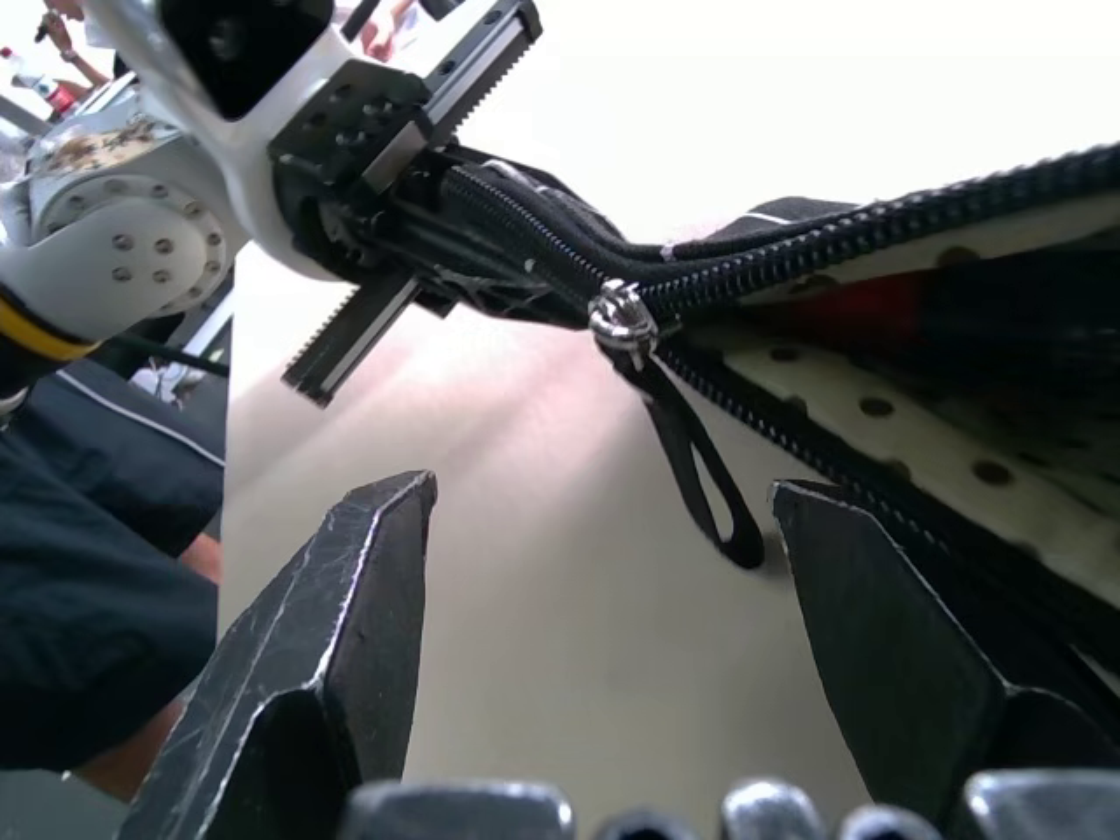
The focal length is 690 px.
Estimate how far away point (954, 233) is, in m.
0.072
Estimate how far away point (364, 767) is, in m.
0.064
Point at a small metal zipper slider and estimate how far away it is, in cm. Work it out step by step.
Position in the image: (623, 324)
Edge pixels: (595, 298), (657, 342)
Span in the image = √((657 - 595)² + (342 - 298)²) = 76 px
Actual span ≈ 1.1 cm
Depth = focal length · actual span / span in the image = 690 · 1.1 / 76 = 10.0 cm
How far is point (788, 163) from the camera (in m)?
0.207
